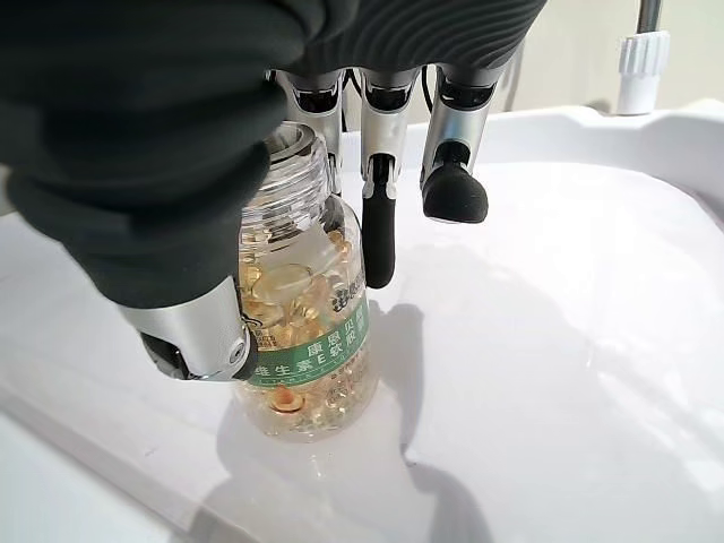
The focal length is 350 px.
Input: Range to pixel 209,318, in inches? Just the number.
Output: 2.6
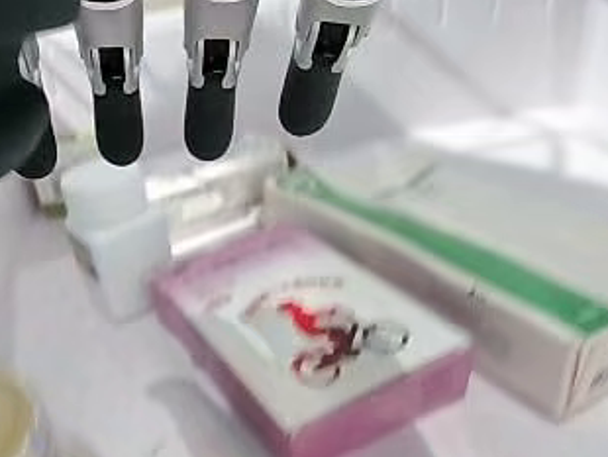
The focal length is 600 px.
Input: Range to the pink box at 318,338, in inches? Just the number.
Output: 8.6
